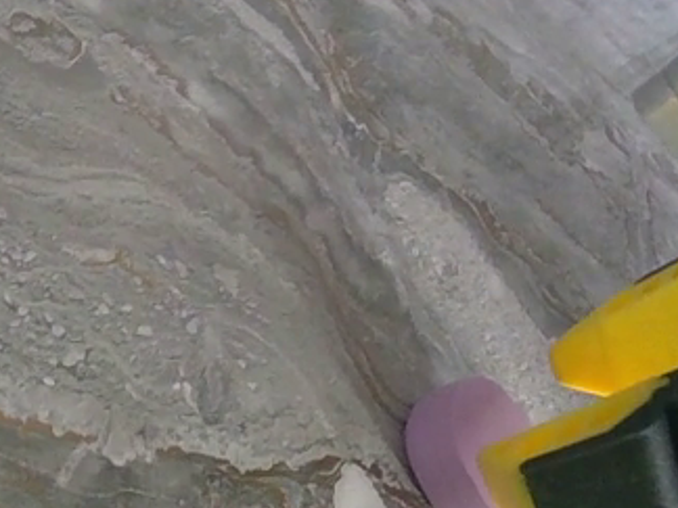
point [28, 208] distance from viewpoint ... 20.7 centimetres.
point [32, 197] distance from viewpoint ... 20.9 centimetres.
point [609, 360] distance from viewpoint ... 26.7 centimetres.
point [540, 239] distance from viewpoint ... 38.2 centimetres.
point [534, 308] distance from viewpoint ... 35.5 centimetres.
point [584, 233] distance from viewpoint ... 41.4 centimetres.
